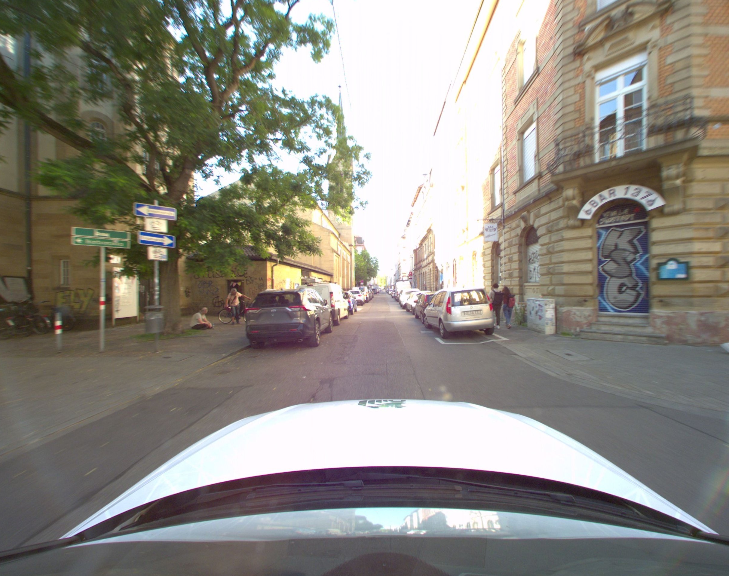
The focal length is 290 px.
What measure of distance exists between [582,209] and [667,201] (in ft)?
5.73

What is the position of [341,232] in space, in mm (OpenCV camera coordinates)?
(-4591, -11375, 60871)

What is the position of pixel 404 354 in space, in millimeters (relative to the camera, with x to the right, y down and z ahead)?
(977, 1600, 7062)

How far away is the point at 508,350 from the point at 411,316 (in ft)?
34.3

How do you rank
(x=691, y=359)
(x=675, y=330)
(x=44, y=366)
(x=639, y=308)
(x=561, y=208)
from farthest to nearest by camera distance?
(x=561, y=208) → (x=639, y=308) → (x=675, y=330) → (x=44, y=366) → (x=691, y=359)

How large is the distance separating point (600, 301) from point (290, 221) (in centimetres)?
1003

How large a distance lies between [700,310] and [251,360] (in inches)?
422

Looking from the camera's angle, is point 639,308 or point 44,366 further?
point 639,308

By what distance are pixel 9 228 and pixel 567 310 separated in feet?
64.5

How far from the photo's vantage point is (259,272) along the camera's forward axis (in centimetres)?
1698

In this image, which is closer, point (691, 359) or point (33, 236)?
point (691, 359)

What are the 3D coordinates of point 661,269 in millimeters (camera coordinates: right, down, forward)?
(7523, -470, 7026)

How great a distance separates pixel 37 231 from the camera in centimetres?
1210

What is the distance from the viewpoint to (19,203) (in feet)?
38.6

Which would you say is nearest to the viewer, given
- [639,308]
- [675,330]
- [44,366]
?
[44,366]

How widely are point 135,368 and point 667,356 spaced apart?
36.1ft

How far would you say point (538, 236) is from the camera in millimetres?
10040

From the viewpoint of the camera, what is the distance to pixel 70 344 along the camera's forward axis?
8.67 meters

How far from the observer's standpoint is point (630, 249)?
7.75 m

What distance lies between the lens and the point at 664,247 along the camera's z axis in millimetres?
6995

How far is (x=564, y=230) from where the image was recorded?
8642 millimetres

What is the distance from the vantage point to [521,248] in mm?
11675

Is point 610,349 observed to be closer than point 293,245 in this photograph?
Yes
